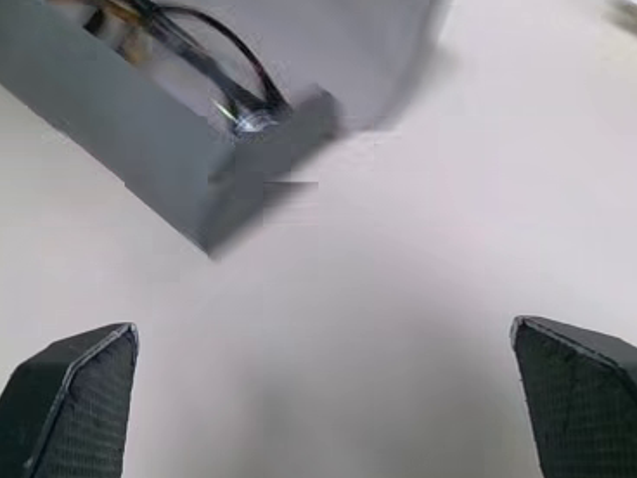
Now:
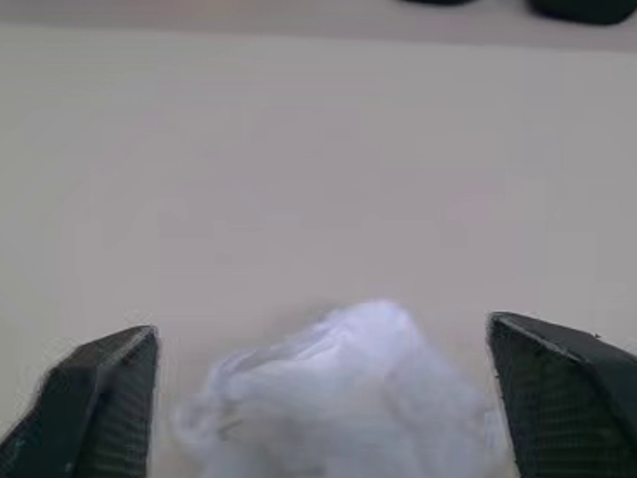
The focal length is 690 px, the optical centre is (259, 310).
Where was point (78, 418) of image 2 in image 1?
on the gripper
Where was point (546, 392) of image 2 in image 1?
on the gripper
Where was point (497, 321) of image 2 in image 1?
on the gripper
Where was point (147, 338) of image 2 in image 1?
on the gripper
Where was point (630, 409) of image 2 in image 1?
on the gripper
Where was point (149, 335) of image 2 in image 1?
on the gripper
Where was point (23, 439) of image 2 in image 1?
on the gripper
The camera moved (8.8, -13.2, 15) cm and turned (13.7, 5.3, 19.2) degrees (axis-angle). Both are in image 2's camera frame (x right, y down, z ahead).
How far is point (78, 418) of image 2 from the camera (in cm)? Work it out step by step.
Same point in image 1: it moves with the camera, so can't triangulate
Depth: about 7.0 cm
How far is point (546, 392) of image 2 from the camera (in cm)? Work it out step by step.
Same point in image 1: it moves with the camera, so can't triangulate
Depth: about 8.4 cm
